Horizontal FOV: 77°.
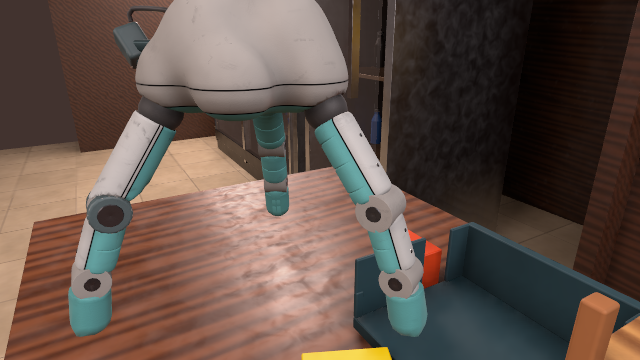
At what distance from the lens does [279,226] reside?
685mm

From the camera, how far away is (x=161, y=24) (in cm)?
19.8

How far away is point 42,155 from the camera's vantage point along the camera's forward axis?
4112mm

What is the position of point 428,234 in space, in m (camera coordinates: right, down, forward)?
(0.175, 0.088, 0.656)

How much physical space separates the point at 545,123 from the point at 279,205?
9.222 ft

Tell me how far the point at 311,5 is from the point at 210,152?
163.16 inches

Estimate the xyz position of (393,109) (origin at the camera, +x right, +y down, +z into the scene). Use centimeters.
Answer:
(31.6, -30.3, 174.4)

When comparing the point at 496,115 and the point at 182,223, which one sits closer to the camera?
the point at 182,223

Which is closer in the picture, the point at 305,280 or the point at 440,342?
the point at 440,342

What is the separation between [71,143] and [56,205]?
1.932m

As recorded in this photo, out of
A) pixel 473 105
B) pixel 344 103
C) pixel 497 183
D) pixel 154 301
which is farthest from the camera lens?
pixel 497 183

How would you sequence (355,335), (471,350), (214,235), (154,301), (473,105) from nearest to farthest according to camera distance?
(471,350), (355,335), (154,301), (214,235), (473,105)

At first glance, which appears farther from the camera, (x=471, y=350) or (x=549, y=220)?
(x=549, y=220)

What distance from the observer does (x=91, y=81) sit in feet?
13.300

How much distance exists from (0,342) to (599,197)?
7.887 feet

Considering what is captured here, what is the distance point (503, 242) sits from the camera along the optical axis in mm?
454

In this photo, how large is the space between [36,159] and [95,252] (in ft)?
15.150

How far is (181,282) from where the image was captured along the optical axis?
21.01 inches

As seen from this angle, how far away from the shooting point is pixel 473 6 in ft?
5.878

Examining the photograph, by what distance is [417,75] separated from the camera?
5.750 feet

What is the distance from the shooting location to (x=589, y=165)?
249.8 cm

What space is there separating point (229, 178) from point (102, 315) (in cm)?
328.5

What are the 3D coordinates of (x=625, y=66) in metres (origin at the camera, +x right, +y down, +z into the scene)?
(1.021, -0.379, 1.357)
